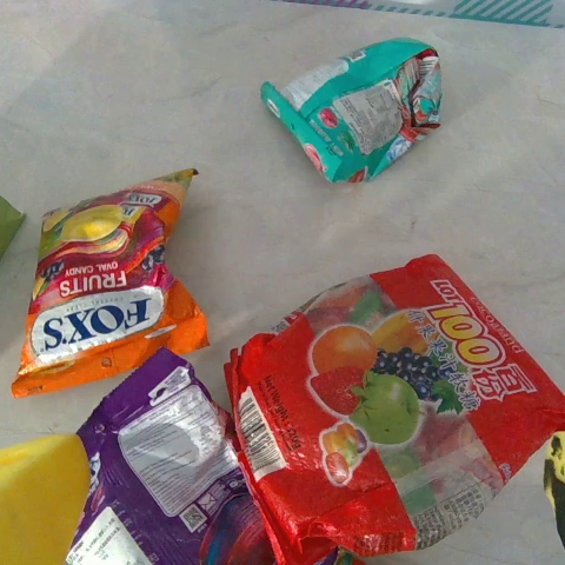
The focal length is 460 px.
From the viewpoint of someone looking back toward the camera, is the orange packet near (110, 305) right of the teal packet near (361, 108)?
Yes
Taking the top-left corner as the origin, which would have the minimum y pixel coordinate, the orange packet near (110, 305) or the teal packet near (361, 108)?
The teal packet
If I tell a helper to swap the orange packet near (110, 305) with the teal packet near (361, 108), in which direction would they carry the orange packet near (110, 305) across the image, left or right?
Right
